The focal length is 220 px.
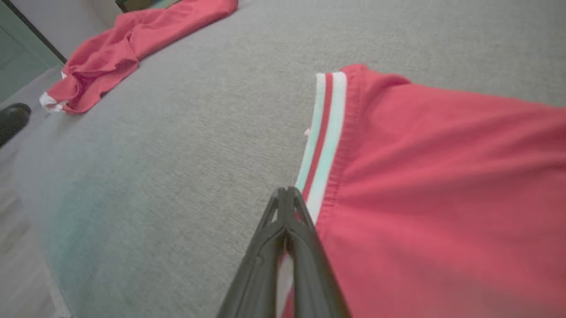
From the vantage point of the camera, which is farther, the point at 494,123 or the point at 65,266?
the point at 65,266

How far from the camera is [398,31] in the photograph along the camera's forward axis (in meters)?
0.170

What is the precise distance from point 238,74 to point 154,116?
0.293ft

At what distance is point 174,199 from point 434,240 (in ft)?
0.478

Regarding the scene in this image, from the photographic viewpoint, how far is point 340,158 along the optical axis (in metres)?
0.109

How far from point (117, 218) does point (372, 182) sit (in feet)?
0.571

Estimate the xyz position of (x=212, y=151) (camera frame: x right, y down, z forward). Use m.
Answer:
(-0.051, -0.019, 0.155)

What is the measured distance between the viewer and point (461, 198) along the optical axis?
0.087 metres

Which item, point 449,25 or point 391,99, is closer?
point 391,99

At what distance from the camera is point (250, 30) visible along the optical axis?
25.6 cm

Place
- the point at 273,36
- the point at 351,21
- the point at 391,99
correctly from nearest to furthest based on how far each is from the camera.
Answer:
the point at 391,99 → the point at 351,21 → the point at 273,36

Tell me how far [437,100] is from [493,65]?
0.063m

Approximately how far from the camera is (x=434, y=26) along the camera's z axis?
0.533ft

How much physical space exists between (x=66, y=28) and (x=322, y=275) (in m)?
2.239

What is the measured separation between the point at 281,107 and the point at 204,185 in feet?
0.248

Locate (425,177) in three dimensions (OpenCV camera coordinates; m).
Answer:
(0.061, 0.000, 0.093)

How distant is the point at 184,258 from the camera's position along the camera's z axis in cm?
12.1

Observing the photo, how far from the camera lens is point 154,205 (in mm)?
149

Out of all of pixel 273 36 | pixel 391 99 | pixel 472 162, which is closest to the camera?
pixel 472 162

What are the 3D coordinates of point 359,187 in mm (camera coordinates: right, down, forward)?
(36, 5, 103)

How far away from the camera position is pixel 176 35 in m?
0.319

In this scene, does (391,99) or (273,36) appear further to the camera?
(273,36)

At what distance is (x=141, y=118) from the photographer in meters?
0.213
